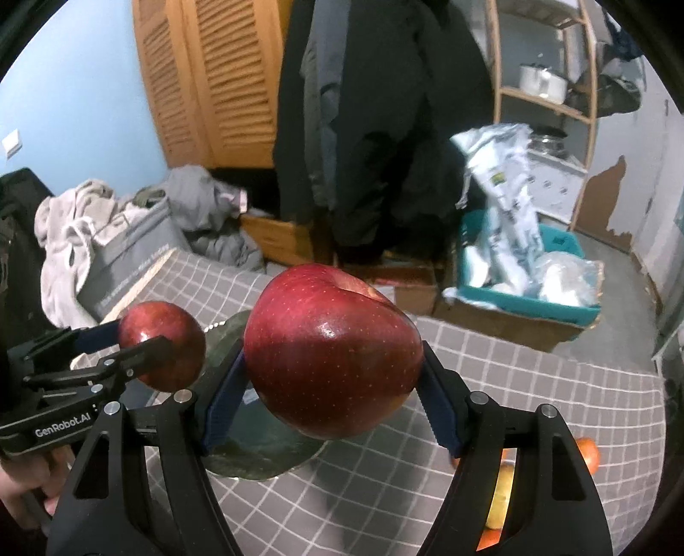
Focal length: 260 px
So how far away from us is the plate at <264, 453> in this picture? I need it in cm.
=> 26.5 centimeters
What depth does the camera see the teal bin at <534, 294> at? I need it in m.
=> 0.418 meters
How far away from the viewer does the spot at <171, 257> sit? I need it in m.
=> 0.541 meters
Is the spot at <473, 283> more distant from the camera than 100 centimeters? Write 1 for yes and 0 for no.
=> 0
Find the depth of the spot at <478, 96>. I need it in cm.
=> 45.1 centimeters
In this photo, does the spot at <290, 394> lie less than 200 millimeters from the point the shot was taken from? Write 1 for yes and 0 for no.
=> 1
